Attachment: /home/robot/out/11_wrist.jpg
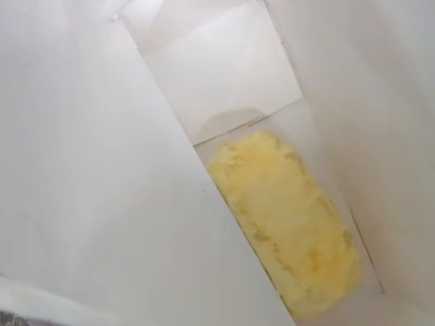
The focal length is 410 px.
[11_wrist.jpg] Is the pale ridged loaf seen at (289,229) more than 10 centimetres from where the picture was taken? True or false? true
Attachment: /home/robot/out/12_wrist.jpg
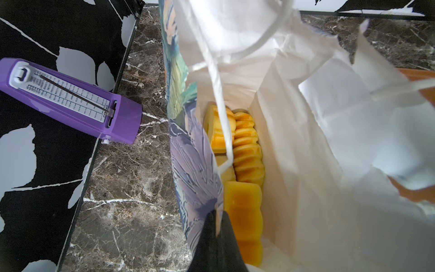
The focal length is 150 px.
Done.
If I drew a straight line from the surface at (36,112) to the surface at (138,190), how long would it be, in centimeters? 23.6 centimetres
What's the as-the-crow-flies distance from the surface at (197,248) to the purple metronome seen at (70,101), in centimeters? 29.6 centimetres
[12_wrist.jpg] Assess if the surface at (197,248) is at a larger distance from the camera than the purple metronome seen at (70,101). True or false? false
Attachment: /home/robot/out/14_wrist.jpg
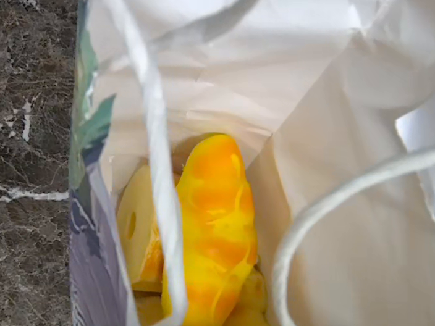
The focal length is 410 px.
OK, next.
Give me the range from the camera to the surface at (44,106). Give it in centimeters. 39.5 centimetres
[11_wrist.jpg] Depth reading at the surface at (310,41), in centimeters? 20.0 centimetres
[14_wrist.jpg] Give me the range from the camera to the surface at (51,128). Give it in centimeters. 38.7 centimetres
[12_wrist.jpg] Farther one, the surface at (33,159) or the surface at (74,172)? the surface at (74,172)
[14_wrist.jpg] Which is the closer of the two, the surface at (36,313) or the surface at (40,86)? the surface at (36,313)
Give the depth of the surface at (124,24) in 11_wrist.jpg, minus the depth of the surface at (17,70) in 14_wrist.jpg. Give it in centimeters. -21.7 centimetres
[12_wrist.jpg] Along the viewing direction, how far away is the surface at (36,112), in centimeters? 29.0 centimetres
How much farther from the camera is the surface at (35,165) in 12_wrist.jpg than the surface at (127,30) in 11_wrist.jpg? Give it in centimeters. 10.5 centimetres
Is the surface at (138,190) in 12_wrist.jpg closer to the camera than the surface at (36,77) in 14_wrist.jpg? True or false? true
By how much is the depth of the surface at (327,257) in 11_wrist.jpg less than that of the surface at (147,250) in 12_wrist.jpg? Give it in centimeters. 10.4 centimetres
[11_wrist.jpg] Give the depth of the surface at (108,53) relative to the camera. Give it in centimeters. 17.8 centimetres
